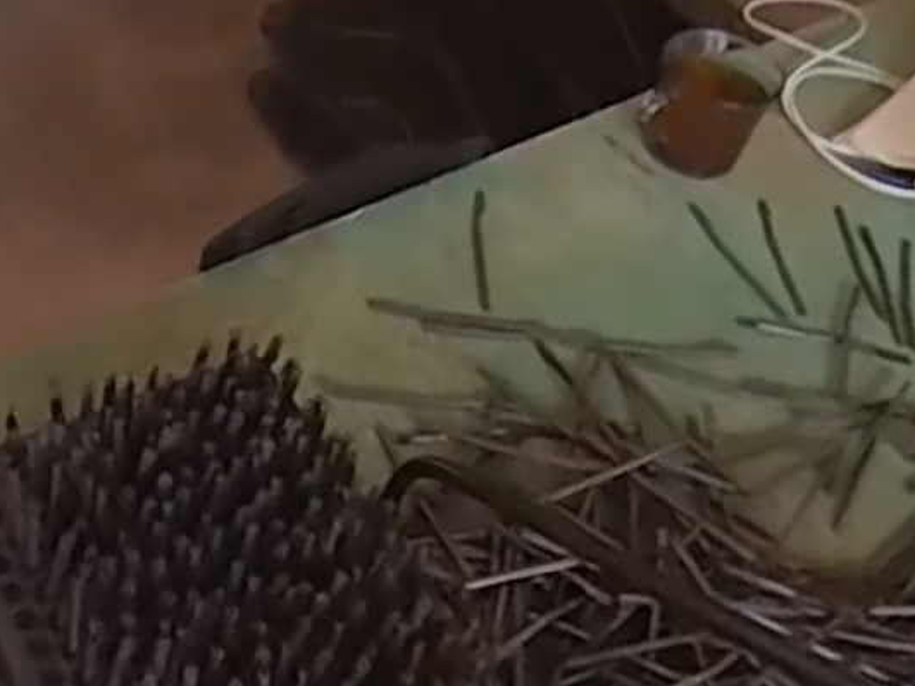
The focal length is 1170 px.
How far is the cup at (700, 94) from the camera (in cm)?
73.8
